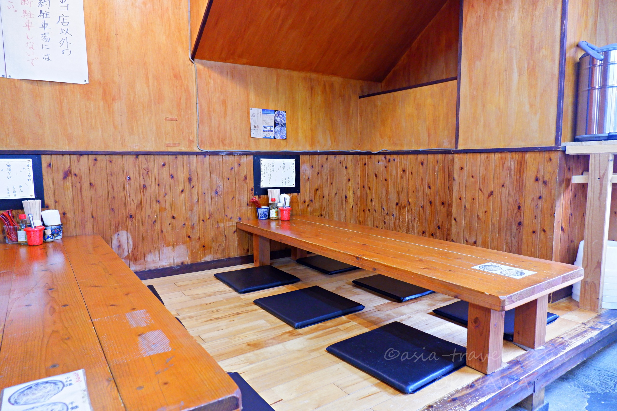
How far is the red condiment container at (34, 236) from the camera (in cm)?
207.8
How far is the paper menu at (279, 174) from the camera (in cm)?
303.6
